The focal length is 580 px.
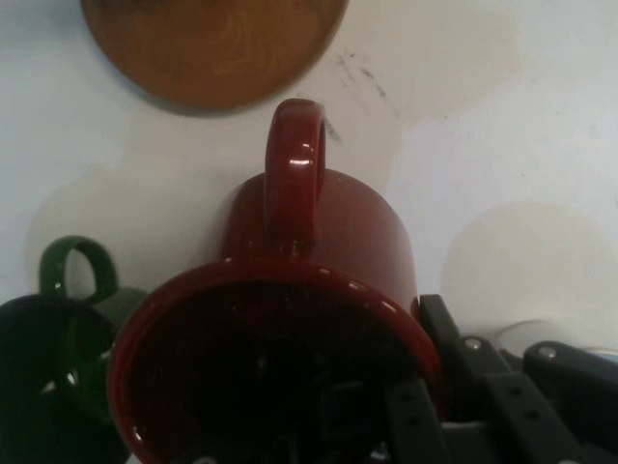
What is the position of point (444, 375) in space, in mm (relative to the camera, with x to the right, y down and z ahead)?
(32, 35, 141)

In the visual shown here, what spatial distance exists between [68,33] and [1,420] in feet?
0.683

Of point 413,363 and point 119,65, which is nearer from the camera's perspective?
point 413,363

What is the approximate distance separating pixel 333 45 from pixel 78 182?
0.534 feet

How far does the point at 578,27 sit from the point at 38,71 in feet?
0.961

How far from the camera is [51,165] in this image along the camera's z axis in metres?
0.337

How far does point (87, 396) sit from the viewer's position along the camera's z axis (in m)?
0.332

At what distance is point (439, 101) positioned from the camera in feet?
1.011

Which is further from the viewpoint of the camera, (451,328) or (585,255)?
(585,255)

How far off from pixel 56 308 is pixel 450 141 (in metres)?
0.210

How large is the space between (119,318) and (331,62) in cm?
17.0

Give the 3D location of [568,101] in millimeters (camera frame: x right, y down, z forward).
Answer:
(132, -66, 301)

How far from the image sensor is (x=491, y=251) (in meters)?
0.310

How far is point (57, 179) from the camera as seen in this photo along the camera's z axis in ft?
1.107

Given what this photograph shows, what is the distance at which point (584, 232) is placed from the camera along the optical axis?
30.4cm

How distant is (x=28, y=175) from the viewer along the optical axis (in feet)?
1.113

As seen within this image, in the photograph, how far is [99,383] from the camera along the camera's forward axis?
33.5cm

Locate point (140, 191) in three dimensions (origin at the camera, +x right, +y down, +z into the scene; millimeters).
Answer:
(-96, -22, 332)

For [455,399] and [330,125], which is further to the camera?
[330,125]

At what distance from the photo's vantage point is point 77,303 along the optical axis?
0.852 ft

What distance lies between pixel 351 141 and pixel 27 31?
0.640 feet
